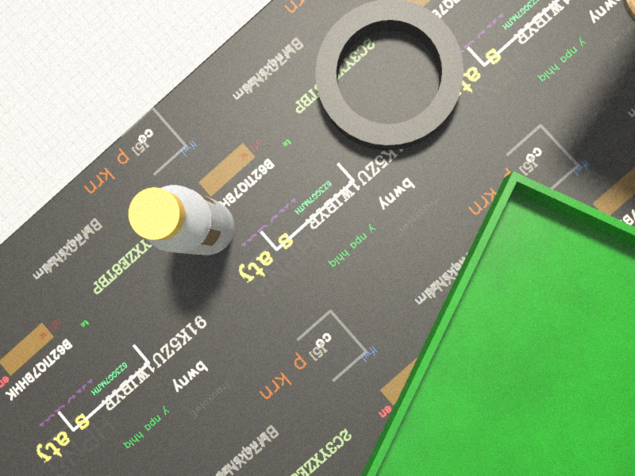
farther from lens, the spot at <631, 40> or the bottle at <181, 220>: The spot at <631, 40>.
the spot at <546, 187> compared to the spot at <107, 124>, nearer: The spot at <546, 187>.
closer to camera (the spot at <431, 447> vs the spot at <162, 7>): The spot at <431, 447>.
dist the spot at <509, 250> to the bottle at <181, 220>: 25 centimeters.
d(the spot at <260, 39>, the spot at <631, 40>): 28 centimeters.
